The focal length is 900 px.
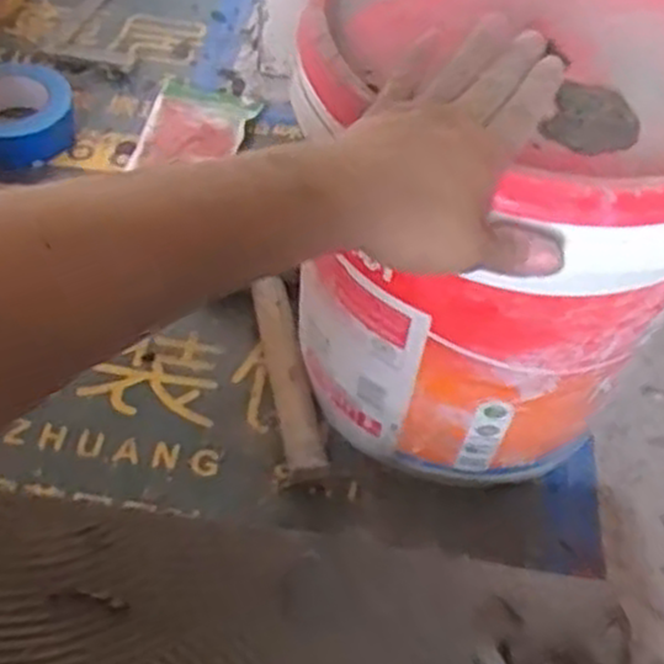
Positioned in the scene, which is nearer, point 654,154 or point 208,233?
point 208,233

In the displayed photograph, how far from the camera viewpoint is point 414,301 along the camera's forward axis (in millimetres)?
583

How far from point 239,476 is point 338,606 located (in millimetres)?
190

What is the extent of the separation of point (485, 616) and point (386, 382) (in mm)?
178

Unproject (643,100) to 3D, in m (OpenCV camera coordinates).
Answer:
(0.189, -0.141, 0.547)

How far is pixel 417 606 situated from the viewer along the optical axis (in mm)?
568

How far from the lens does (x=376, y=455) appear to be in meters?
0.745

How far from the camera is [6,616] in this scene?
54.7cm

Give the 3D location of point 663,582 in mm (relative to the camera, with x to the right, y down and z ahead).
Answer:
(254, 191, 722)

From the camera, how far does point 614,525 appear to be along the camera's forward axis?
0.741 m

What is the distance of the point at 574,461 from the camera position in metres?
0.769

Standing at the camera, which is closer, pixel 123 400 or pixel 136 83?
pixel 123 400

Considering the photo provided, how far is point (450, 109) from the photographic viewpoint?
18.44 inches

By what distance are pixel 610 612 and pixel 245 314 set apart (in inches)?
15.77

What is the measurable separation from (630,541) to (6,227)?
590 millimetres

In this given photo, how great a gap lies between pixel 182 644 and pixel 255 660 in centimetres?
4.4

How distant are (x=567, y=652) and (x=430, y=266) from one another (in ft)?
0.933

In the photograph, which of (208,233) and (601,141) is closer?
(208,233)

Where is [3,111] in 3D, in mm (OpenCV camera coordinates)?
(-351, -235, 935)

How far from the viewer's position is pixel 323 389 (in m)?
0.734

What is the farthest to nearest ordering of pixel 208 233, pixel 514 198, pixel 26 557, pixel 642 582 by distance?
pixel 642 582 → pixel 26 557 → pixel 514 198 → pixel 208 233

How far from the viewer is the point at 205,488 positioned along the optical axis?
2.380 feet

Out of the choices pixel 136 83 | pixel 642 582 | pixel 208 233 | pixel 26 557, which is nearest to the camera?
pixel 208 233
